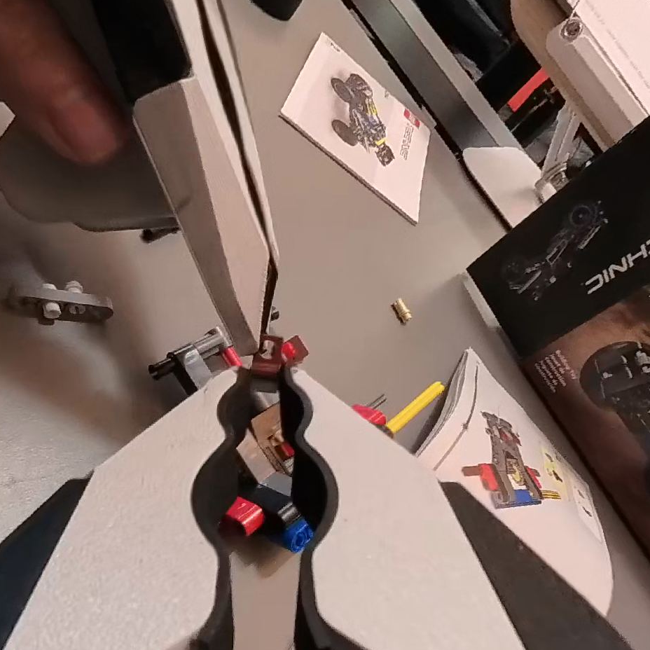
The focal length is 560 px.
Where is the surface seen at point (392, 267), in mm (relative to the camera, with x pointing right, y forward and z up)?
(33, 324, 26)

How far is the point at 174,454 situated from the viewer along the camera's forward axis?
95 millimetres

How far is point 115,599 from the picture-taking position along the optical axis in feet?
0.215

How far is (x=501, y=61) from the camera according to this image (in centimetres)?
85.5

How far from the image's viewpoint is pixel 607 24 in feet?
1.310

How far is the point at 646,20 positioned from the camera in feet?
1.310

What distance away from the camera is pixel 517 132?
1940 mm

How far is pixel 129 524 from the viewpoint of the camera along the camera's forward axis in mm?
78

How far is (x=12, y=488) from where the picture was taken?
0.130 meters

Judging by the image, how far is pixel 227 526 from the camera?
6.42 inches
